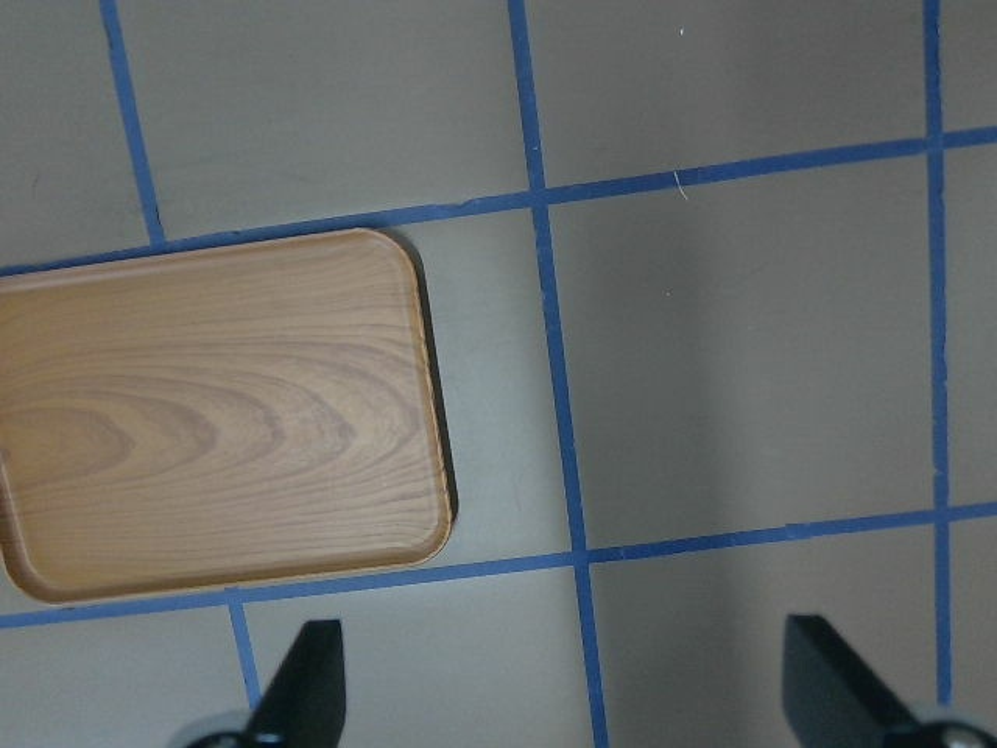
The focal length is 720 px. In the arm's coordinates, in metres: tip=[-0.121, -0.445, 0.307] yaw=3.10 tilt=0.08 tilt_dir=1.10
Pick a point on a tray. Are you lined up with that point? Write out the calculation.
Tray: at (220, 413)
Going straight down, the gripper lands at: (537, 380)
Offset right in the image ≈ -0.208 m
Offset up in the image ≈ -0.021 m
Image right, in the arm's axes = (cos(yaw), sin(yaw)) = (cos(3.10), sin(3.10)) = (-0.999, 0.042)
Image up, in the arm's axes = (-sin(yaw), cos(yaw)) = (-0.042, -0.999)
Move = offset right · image right + offset up · image up = -0.208 · (-0.999, 0.042) + (-0.021) · (-0.042, -0.999) = (0.209, 0.012) m
New position = tip + move = (-0.121, -0.445) + (0.209, 0.012) = (0.088, -0.433) m
Distance to move = √(0.209² + 0.012²) = 0.209 m
Lined up (within 0.02 m)? 0.209 ≥ 0.02, so no
